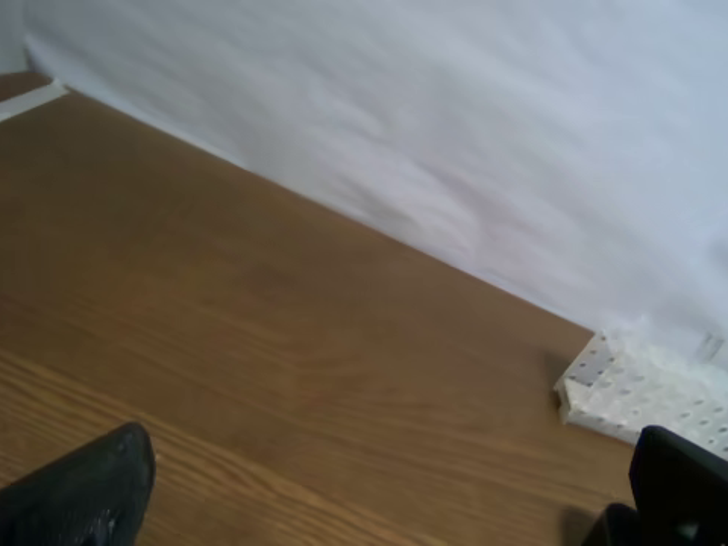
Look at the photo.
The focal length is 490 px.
Q1. Checking: how far is the point at x=470, y=361 from my camera right now? Use m.
A1. 0.499

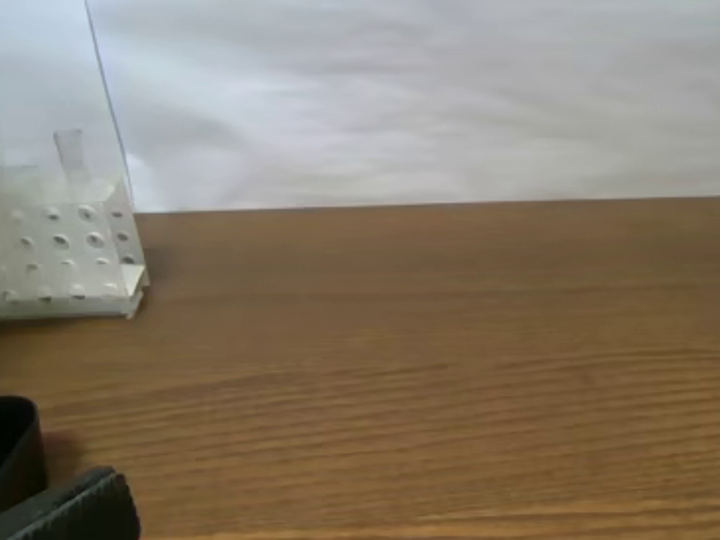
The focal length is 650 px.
Q2. Checking: how far is the point at x=535, y=326 from my camera right now? Use m.
A2. 0.443

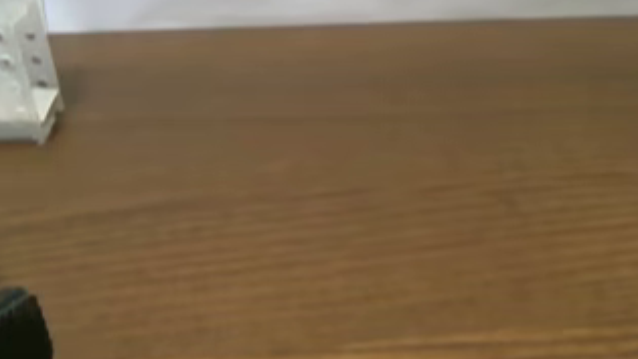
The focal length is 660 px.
Q3. Checking: how far is the point at x=555, y=57 from my camera right now? Use m.
A3. 0.562

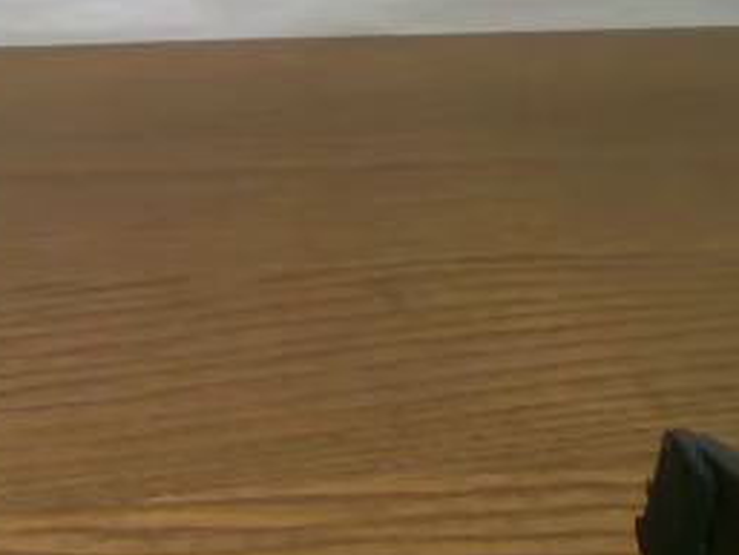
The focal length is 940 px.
Q4. Checking: how far is the point at x=159, y=421 from my camera right now? Use m.
A4. 0.339

